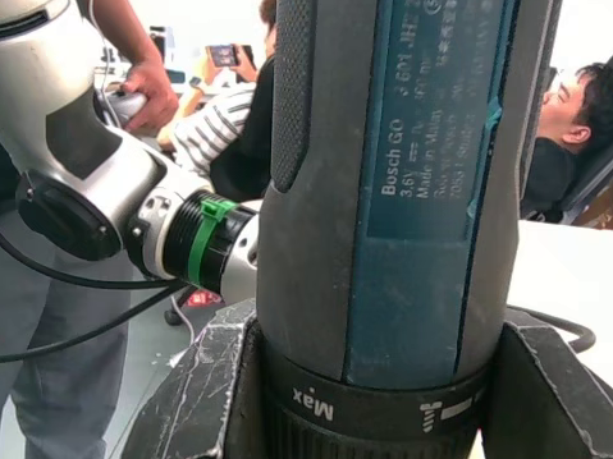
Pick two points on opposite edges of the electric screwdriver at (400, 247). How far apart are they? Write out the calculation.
Actual size ≈ 3.5 cm
Edges: (260, 241), (514, 252)
Apparent size = √((514 - 260)² + (252 - 241)²) = 254 px
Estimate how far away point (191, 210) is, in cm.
28.1
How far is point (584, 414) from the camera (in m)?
0.06
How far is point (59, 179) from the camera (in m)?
0.26
